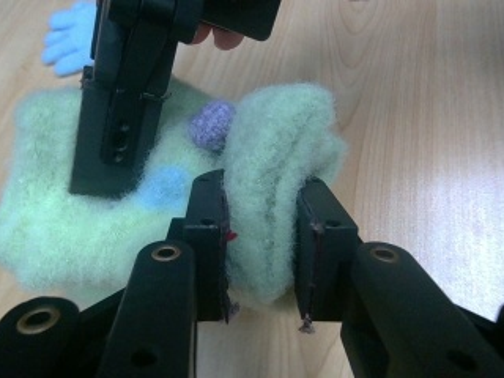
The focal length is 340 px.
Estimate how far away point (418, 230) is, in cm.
15.8
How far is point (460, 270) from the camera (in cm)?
14.6
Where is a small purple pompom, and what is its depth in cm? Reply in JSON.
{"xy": [210, 122], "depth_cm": 10.1}
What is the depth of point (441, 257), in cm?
15.0
